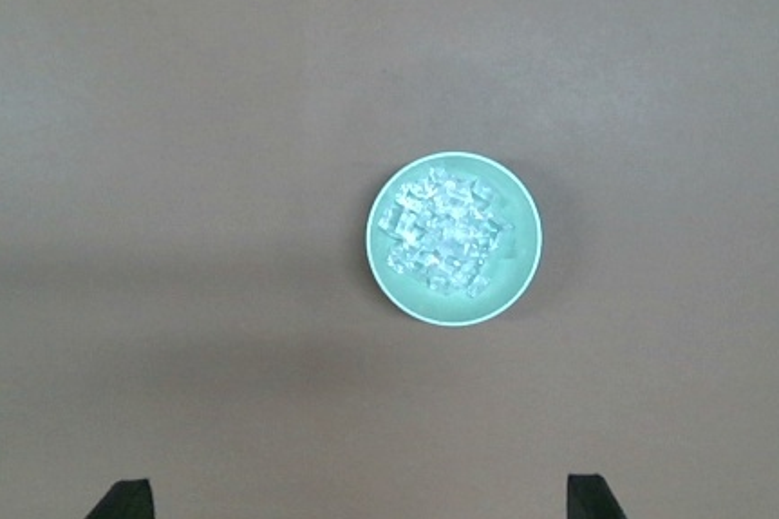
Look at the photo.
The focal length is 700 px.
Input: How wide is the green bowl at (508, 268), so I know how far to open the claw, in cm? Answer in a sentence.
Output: Side to side, the width of the green bowl at (508, 268) is about 13.5 cm.
